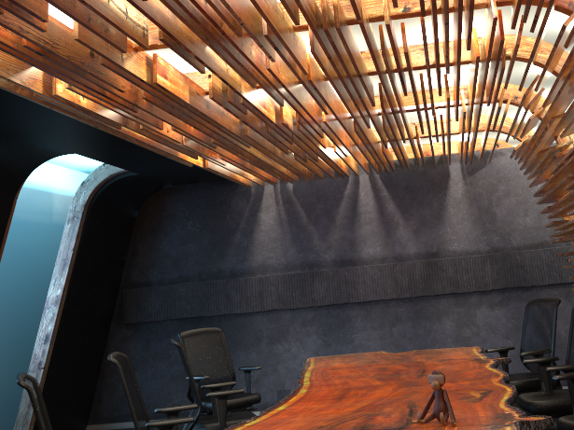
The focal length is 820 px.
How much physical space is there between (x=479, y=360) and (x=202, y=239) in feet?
17.5

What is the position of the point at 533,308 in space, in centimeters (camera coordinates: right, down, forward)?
(236, 88, 802)

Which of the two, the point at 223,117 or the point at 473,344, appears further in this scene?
the point at 473,344

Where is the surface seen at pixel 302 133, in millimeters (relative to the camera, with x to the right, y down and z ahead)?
(145, -753, 7728)

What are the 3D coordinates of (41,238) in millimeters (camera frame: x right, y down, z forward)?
(-3322, 278, 11698)

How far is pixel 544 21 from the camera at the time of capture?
4.58 m

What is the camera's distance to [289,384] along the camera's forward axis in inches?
442

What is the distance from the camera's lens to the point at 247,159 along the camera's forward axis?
29.7 ft

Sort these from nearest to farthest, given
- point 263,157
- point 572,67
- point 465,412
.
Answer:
point 465,412 < point 572,67 < point 263,157

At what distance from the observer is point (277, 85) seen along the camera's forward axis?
587 centimetres

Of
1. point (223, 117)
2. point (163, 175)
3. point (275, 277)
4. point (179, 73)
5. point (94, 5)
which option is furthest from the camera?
point (275, 277)

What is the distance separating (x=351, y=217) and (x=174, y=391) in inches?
126

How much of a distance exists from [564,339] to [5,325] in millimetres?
6902

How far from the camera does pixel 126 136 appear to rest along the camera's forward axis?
24.0ft

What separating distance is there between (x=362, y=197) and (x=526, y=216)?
2182 mm

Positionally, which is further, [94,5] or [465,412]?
[465,412]

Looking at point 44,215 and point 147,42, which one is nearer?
point 147,42

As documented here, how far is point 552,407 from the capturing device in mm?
6199

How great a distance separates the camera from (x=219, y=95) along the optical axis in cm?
616

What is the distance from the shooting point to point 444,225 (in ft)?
36.0

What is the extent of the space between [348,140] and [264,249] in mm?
2929

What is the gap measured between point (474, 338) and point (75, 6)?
802cm

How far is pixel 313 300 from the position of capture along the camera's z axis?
36.8ft
